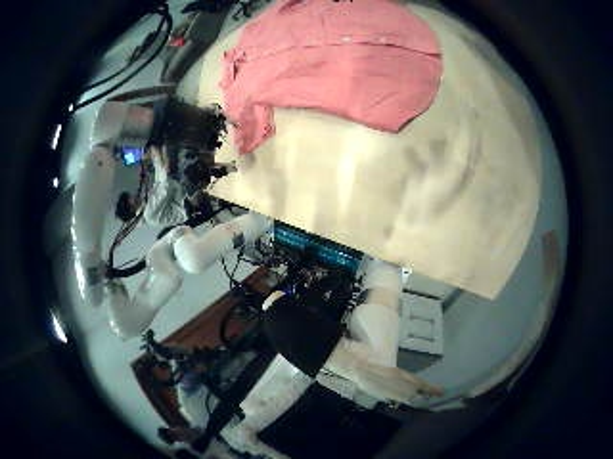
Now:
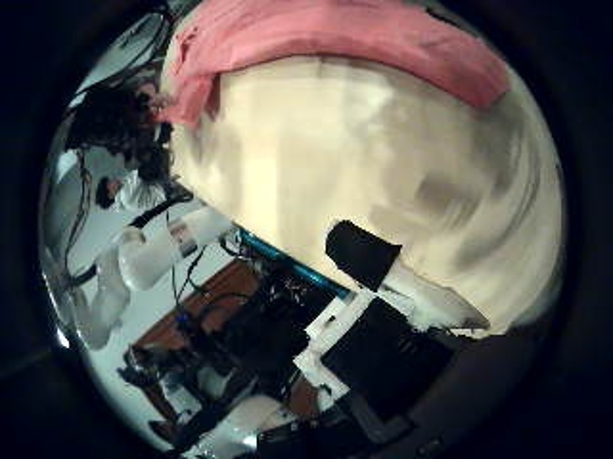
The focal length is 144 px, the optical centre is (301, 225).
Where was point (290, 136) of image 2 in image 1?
[321, 166]
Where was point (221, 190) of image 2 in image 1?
[266, 201]
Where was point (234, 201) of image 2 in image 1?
[279, 205]
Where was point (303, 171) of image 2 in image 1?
[328, 182]
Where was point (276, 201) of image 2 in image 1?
[312, 201]
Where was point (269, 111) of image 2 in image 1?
[309, 153]
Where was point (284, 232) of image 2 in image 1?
[316, 220]
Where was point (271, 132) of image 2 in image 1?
[310, 164]
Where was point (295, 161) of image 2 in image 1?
[324, 178]
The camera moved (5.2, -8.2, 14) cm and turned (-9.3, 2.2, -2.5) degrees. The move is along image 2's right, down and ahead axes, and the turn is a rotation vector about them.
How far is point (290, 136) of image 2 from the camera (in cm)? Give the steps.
Same point in image 1: (321, 166)
Lens distortion: too large to triangulate
Depth ~ 13.9 cm
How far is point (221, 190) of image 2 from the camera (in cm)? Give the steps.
Same point in image 1: (266, 201)
Lens distortion: too large to triangulate
Depth ~ 26.3 cm
